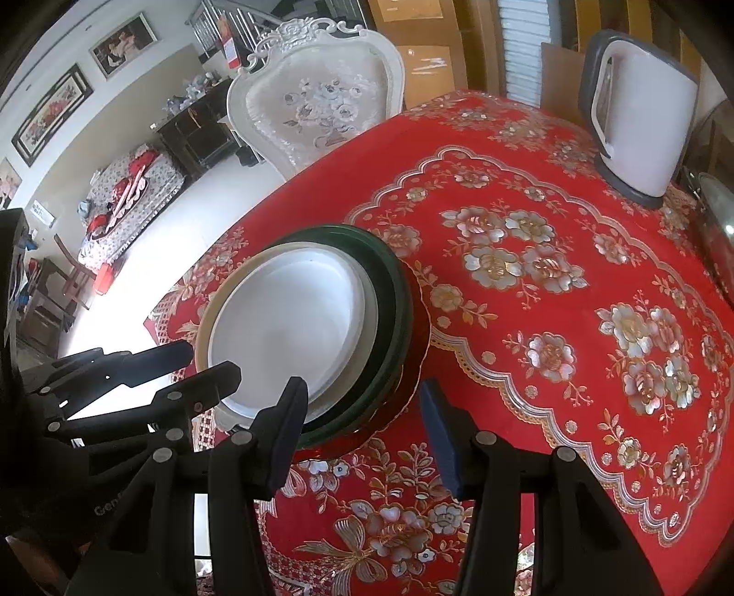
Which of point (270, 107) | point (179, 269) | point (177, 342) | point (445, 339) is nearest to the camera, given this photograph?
point (177, 342)

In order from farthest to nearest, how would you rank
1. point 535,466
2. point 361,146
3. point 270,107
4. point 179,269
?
point 179,269 > point 270,107 > point 361,146 > point 535,466

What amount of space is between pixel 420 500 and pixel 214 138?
133.58 inches

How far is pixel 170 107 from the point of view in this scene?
2.020 meters

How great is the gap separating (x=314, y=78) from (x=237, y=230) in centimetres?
51.1

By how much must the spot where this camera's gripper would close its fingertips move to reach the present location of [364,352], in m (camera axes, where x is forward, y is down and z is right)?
(0.035, -0.012, -0.001)

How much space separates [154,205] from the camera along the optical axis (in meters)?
2.264

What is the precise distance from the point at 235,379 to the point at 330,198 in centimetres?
30.4

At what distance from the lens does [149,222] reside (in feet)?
7.657

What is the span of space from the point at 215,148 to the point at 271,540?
3371 mm

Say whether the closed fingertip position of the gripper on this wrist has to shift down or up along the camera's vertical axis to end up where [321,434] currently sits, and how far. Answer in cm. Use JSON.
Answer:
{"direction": "down", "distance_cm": 3.3}

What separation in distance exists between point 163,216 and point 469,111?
10.113ft

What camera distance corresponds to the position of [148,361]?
0.132 m

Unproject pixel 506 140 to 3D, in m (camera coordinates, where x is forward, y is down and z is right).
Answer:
(0.357, -0.279, 0.233)

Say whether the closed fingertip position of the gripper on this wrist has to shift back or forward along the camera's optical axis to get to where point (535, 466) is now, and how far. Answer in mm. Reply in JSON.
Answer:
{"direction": "back", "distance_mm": 65}

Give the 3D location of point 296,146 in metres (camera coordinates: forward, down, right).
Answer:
(0.689, -0.466, -0.192)

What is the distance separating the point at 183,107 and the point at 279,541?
3.487 metres

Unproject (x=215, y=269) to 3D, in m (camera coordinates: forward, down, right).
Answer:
(0.367, -0.060, -0.214)

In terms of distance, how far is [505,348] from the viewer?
0.714 ft

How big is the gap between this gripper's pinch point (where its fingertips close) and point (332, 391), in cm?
3.4

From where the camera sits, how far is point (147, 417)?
3.13 inches

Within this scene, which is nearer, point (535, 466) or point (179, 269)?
point (535, 466)

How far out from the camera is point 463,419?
0.292ft

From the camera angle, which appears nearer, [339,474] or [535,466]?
[535,466]

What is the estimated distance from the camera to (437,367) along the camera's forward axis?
0.226m

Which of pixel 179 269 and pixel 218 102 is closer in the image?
pixel 179 269

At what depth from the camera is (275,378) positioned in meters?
0.210
